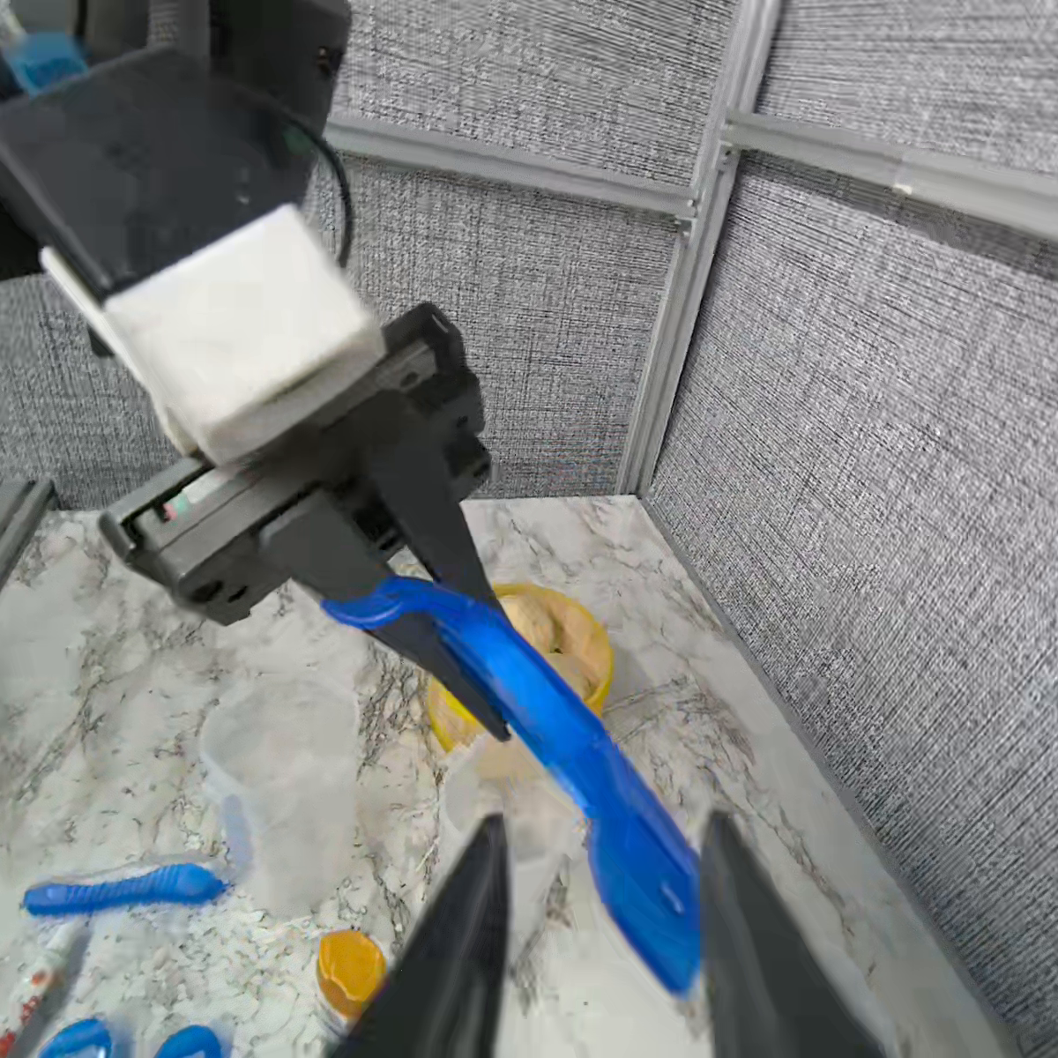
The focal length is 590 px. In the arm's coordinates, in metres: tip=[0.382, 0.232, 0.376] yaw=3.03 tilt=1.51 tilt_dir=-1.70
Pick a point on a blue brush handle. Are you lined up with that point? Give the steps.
Blue brush handle: at (180, 883)
Going straight down, the gripper lands at: (593, 910)
Error right in the image ≈ -0.215 m
Error up in the image ≈ 0.162 m
Image right, in the arm's axes = (cos(yaw), sin(yaw)) = (cos(3.03), sin(3.03)) = (-0.994, 0.111)
Image up, in the arm's axes = (-sin(yaw), cos(yaw)) = (-0.111, -0.994)
Move = error right · image right + error up · image up = -0.215 · (-0.994, 0.111) + 0.162 · (-0.111, -0.994) = (0.196, -0.185) m
Target = tip + move = (0.382, 0.232) + (0.196, -0.185) = (0.578, 0.047) m
Distance to move = √(0.196² + (-0.185)²) = 0.270 m
Lined up (within 0.02 m)? 0.270 ≥ 0.02, so no
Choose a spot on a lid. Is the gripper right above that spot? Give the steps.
Lid: at (350, 957)
Going straight down, the gripper lands at: (593, 910)
Error right in the image ≈ -0.078 m
Error up in the image ≈ 0.088 m (measured parallel to the ground, though from here the point appears below the landing spot)
Image right, in the arm's axes = (cos(yaw), sin(yaw)) = (cos(3.03), sin(3.03)) = (-0.994, 0.111)
Image up, in the arm's axes = (-sin(yaw), cos(yaw)) = (-0.111, -0.994)
Move = error right · image right + error up · image up = -0.078 · (-0.994, 0.111) + 0.088 · (-0.111, -0.994) = (0.068, -0.096) m
Target = tip + move = (0.382, 0.232) + (0.068, -0.096) = (0.450, 0.136) m
Distance to move = √(0.068² + (-0.096)²) = 0.118 m
Lined up (within 0.02 m)? 0.118 ≥ 0.02, so no
